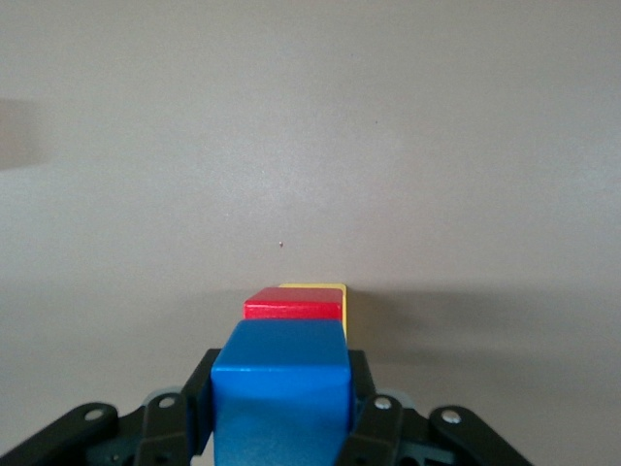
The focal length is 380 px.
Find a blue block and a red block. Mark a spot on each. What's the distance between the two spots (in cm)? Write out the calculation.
Blue block: pixel (281, 373), depth ≈ 12.3 cm
Red block: pixel (273, 303), depth ≈ 18.5 cm
Offset across the image ≈ 1.5 cm
Depth offset = 18.5 − 12.3 = 6.2 cm
Straight-line distance = √(offset across the image² + depth offset²) = √(1.5² + 6.2²) = 6.4 cm
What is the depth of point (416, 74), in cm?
27.2
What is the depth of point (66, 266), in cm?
29.5
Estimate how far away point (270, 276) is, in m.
0.282
